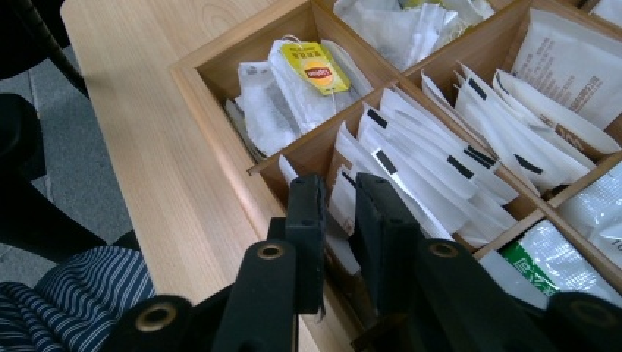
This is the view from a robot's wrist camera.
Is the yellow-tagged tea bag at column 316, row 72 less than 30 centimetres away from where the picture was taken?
yes
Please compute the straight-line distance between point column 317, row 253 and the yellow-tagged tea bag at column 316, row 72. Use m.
approx 0.103 metres
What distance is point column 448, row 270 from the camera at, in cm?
Somewhere near 6.1 centimetres.
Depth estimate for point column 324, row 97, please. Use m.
Looks like 0.144 metres.
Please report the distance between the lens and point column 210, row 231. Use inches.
Depth: 7.7 inches.
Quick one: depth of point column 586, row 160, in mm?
It's roughly 104 millimetres from the lens.
